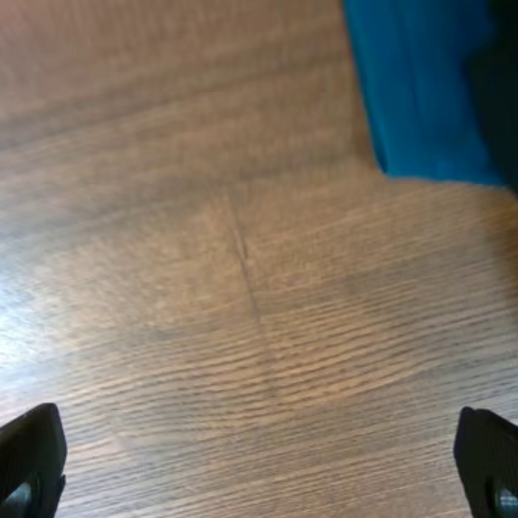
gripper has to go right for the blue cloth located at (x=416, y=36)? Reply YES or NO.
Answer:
YES
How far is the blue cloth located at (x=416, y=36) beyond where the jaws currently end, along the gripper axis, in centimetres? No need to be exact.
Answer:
14 cm
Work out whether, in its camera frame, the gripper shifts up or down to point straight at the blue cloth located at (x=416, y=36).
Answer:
Up
